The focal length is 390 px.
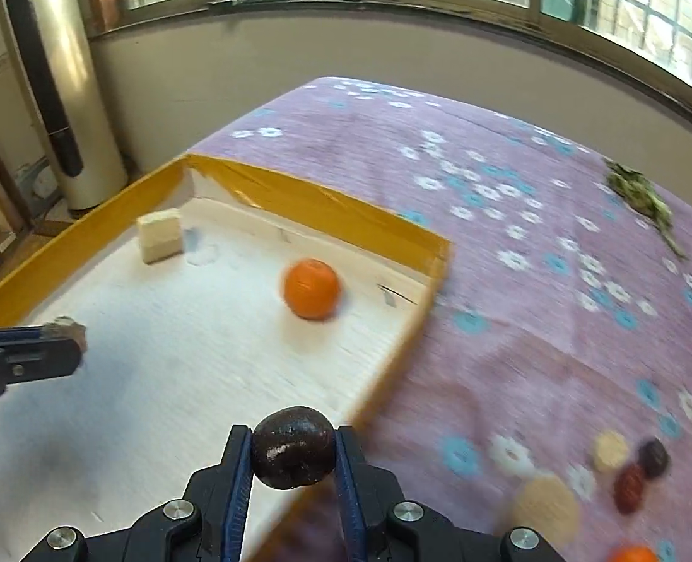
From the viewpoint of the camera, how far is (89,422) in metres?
0.168

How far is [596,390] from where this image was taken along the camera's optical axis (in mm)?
202

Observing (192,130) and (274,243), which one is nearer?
(274,243)

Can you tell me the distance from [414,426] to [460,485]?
0.130 feet

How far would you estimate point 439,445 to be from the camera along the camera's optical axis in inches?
7.03

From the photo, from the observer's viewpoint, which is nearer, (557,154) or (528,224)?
(528,224)

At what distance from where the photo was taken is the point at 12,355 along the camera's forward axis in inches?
4.46

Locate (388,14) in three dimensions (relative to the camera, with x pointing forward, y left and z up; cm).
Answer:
(98.5, -16.1, 82.1)

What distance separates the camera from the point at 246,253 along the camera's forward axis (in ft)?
0.884

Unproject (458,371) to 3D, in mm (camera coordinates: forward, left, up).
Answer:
(210, -65, -49)

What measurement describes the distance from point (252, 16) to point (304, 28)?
21.2cm

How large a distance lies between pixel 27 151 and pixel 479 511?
2148 millimetres

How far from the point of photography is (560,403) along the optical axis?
19.5 cm

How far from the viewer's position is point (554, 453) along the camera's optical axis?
174mm

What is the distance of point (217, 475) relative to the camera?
79 mm

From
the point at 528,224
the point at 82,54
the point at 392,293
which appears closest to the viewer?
the point at 392,293

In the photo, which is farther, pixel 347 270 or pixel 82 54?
pixel 82 54

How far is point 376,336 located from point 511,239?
161 millimetres

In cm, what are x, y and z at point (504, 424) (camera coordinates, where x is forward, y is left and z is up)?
(18.6, -8.8, -7.3)

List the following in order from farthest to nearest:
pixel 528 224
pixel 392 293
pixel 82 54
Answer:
1. pixel 82 54
2. pixel 528 224
3. pixel 392 293

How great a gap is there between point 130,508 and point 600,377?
0.283 m

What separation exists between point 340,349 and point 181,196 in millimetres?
201

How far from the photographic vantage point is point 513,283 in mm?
265
